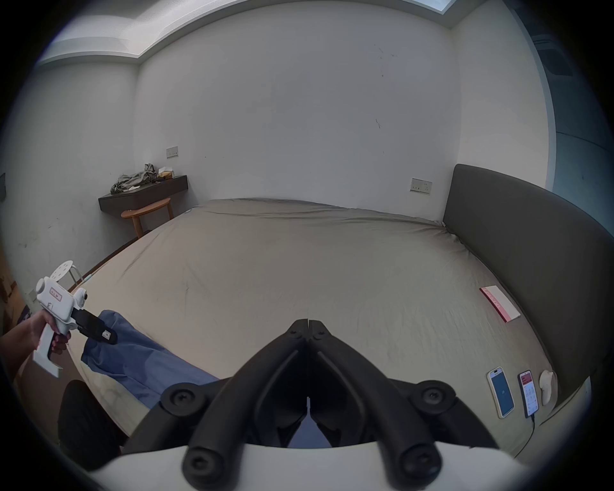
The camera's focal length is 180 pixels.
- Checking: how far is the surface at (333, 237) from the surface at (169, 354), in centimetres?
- 79.4 centimetres
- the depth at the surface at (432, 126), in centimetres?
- 92.1 centimetres
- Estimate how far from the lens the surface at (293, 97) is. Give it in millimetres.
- 1008 millimetres
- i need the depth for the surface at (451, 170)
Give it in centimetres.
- 102.7 centimetres
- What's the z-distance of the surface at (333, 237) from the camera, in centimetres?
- 87.6 centimetres
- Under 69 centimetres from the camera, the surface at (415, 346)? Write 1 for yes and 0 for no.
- 1
